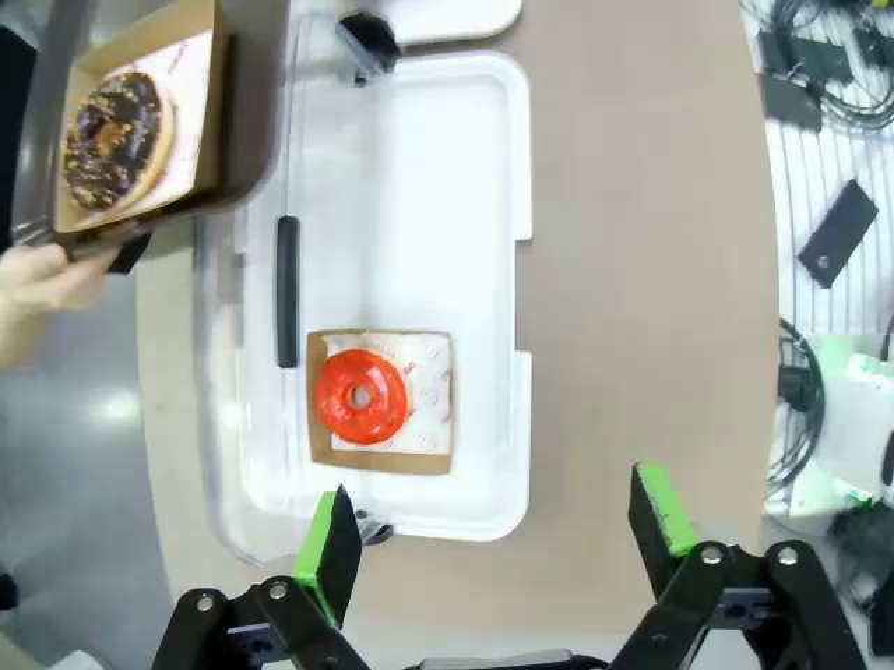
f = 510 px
**Question:** Estimate the red donut at pixel 361,401's real width, not how big it looks in the image.
a: 9 centimeters b: 6 centimeters c: 16 centimeters d: 26 centimeters
**Answer:** a: 9 centimeters

**Question:** Could you estimate how far the red donut at pixel 361,401 is from the camera?
a: 47 centimeters b: 27 centimeters
**Answer:** a: 47 centimeters

**Question:** What is the distance between the camera and the chocolate donut at pixel 119,138?
a: 44 centimeters b: 14 centimeters c: 77 centimeters d: 25 centimeters
**Answer:** d: 25 centimeters

